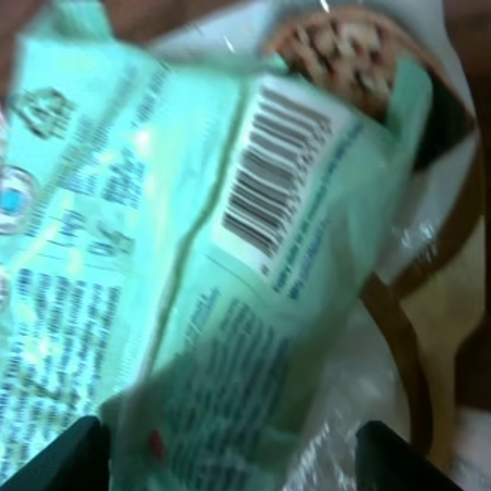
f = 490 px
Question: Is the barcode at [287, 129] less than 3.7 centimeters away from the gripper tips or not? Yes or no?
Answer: no

